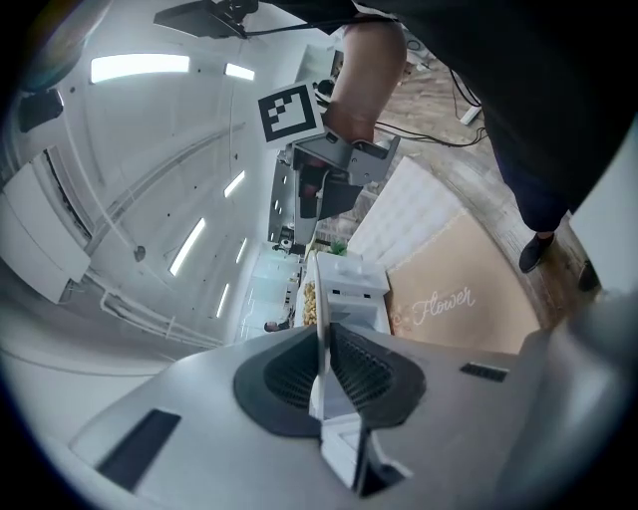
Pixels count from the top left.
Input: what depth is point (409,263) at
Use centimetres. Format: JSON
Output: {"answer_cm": 41.1}
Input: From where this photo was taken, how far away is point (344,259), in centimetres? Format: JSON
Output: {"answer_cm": 45.9}
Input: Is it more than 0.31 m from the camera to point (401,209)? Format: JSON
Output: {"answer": true}
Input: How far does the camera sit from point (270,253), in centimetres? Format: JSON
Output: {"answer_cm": 597.6}
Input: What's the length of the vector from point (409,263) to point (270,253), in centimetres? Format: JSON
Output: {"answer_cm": 603.6}
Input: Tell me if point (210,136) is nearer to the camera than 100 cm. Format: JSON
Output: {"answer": false}
